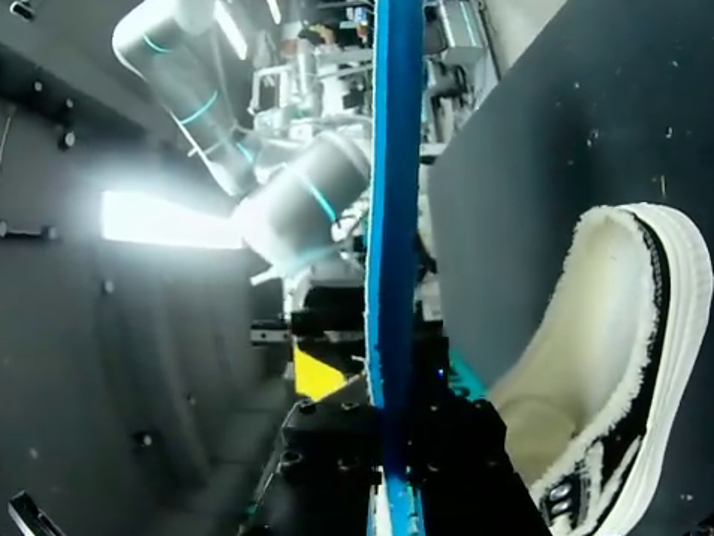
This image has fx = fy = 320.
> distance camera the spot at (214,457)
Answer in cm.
~324.8 centimetres
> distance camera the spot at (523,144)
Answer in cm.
~24.9 centimetres
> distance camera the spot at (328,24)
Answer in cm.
~198.2 centimetres
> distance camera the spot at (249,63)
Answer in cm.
~483.8 centimetres
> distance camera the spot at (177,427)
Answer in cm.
~276.6 centimetres
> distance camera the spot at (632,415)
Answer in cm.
~8.1 centimetres
